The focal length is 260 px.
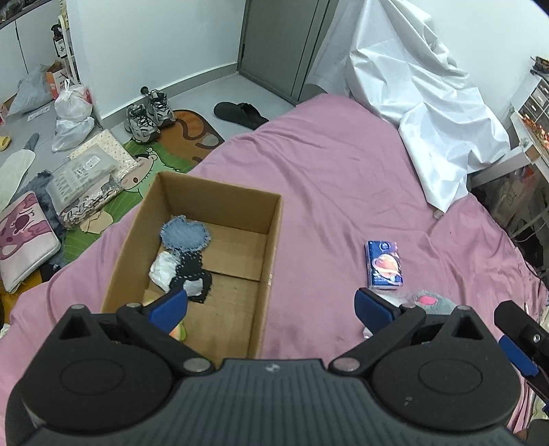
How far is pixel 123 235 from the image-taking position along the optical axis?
0.307 m

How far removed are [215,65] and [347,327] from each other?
1.511 metres

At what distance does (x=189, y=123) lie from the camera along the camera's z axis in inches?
42.85

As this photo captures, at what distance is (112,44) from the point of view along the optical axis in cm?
71.7

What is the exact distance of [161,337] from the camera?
0.229 feet

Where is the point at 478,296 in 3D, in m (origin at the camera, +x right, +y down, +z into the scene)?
(0.388, 0.128, 0.350)

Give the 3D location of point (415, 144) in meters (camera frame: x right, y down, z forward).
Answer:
(0.334, -0.197, 0.508)

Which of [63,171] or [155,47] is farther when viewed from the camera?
[155,47]

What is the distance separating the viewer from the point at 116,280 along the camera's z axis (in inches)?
8.33

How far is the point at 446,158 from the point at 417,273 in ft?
1.367

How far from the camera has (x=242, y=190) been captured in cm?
28.0

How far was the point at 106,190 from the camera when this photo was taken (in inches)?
31.36

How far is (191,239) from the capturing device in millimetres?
313

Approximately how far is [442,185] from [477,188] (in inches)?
25.36

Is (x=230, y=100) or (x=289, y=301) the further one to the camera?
(x=230, y=100)

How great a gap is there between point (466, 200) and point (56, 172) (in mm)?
1452

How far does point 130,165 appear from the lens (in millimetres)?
893

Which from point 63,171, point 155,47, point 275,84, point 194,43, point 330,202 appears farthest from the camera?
point 275,84

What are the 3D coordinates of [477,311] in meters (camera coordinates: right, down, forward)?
(0.373, 0.151, 0.334)

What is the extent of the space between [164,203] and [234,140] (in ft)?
0.674

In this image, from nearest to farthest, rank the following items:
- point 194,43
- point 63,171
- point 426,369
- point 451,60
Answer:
point 426,369 < point 451,60 < point 63,171 < point 194,43

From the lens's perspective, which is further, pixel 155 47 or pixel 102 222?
pixel 155 47

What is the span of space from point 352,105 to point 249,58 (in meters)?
1.076
